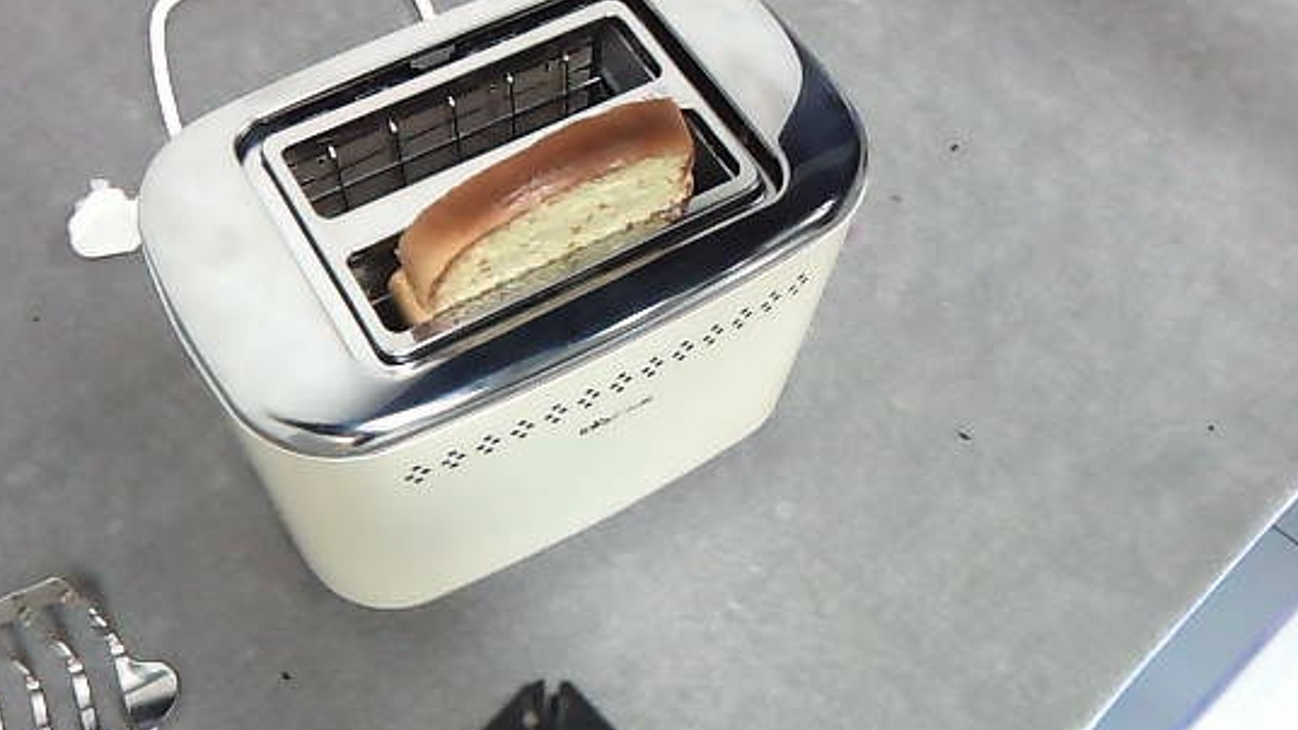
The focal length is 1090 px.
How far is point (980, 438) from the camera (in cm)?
55.4
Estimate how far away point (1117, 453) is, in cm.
55.2
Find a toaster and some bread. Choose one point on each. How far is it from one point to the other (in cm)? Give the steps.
Toaster: at (429, 453), depth ≈ 36.7 cm
Bread: at (607, 180), depth ≈ 34.8 cm
Offset in the image plane ≈ 10.4 cm
Depth offset = 36.7 − 34.8 = 1.9 cm
Total distance = √(offset in the image plane² + depth offset²) = √(10.4² + 1.9²) = 10.6 cm
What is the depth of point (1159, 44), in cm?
66.8
